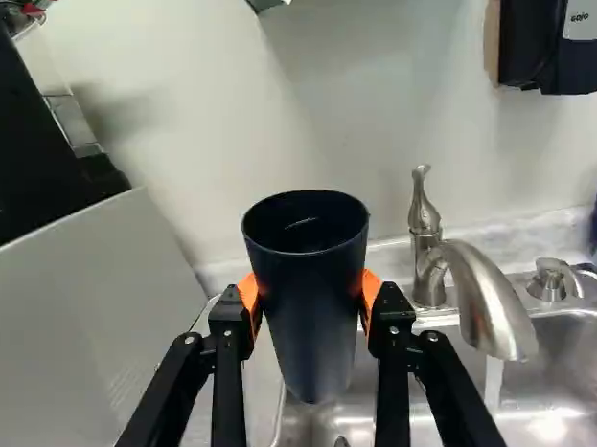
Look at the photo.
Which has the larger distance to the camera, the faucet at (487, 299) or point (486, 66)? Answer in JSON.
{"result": "point (486, 66)"}

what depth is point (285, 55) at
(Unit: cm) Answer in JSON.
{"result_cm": 37.8}

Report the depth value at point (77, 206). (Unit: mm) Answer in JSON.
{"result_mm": 341}

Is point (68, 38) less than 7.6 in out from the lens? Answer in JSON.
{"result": false}

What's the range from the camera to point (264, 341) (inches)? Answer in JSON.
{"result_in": 18.3}

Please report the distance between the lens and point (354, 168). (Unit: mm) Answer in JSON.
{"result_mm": 434}

